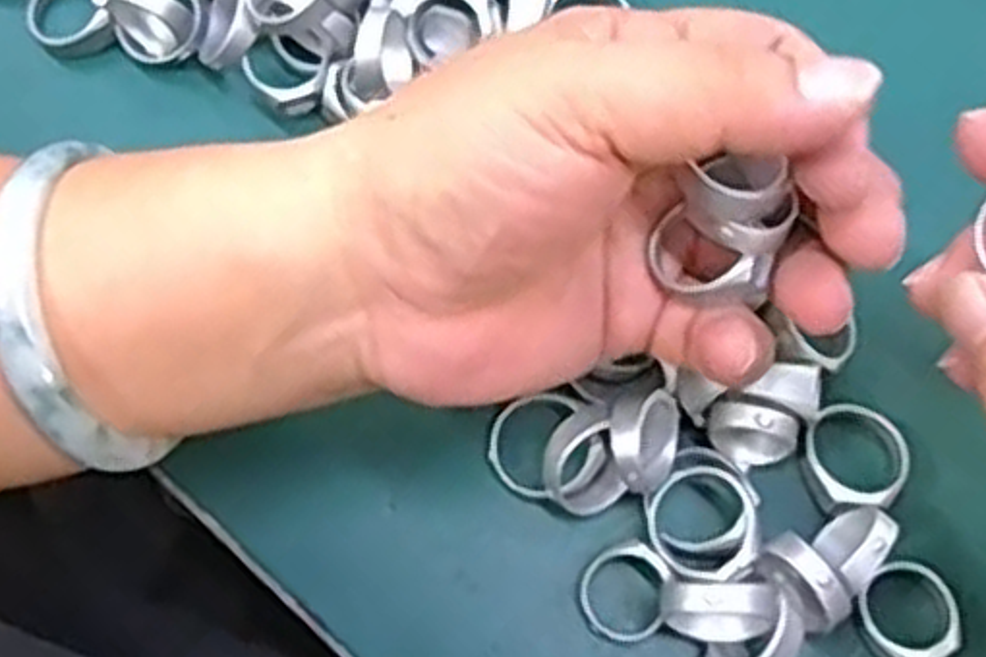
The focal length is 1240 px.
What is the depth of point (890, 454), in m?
0.29
